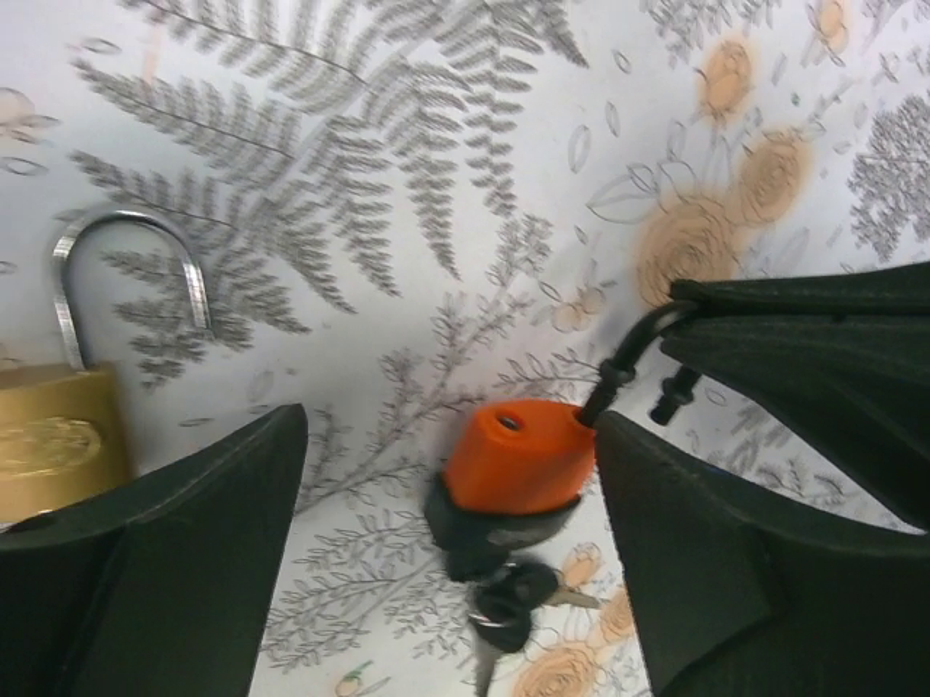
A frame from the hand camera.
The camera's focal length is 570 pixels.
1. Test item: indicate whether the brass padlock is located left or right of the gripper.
Left
